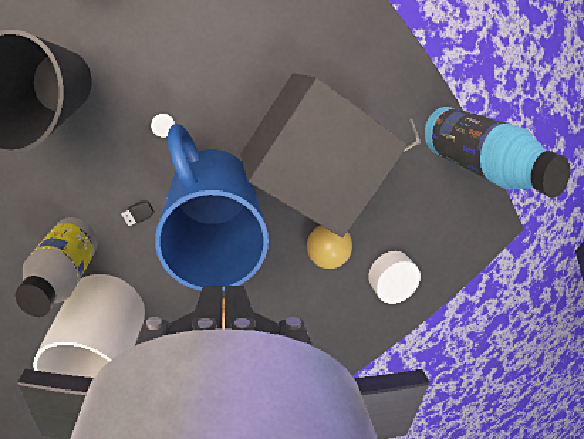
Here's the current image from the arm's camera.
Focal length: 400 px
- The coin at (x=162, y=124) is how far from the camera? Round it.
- Roughly 32 centimetres.
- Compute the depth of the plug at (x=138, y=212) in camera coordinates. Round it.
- Roughly 34 centimetres.
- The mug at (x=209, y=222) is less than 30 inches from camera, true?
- Yes.
